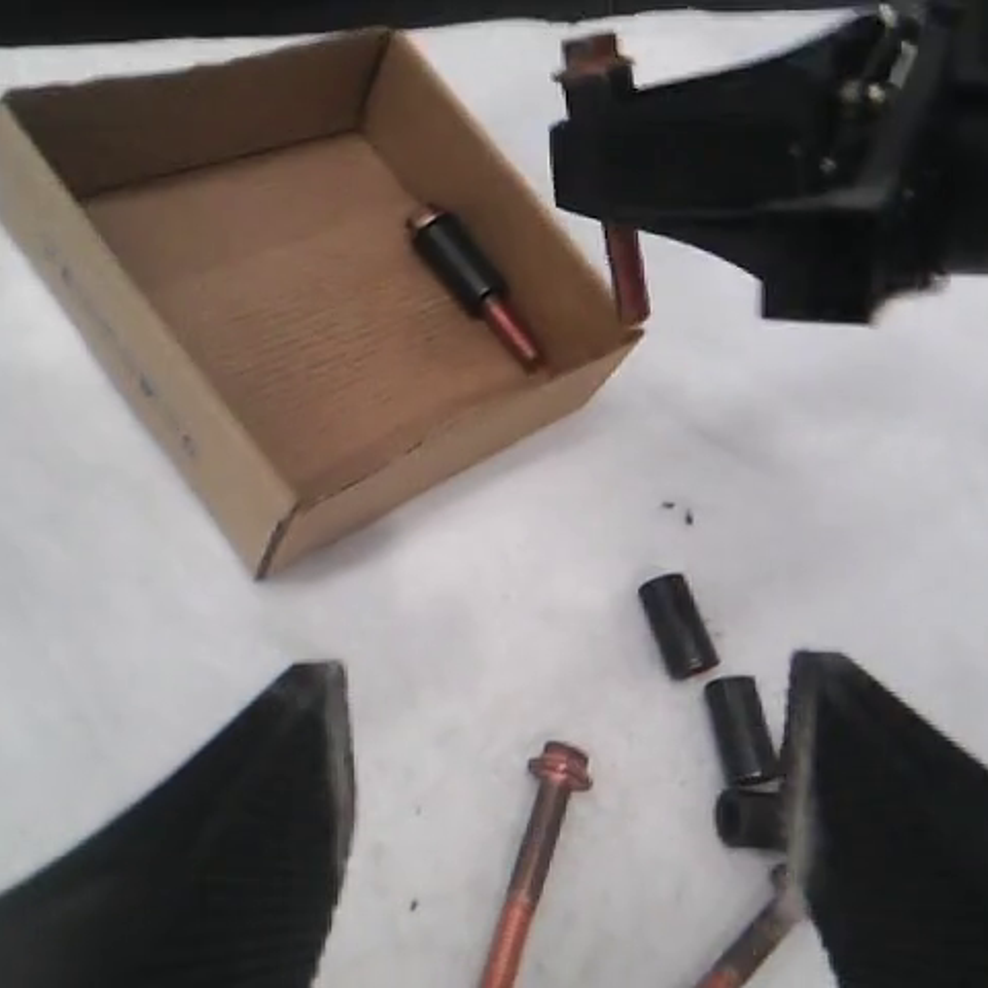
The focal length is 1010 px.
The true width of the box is 156 millimetres.
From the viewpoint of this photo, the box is 288 millimetres away.
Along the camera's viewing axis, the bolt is 290 millimetres out.
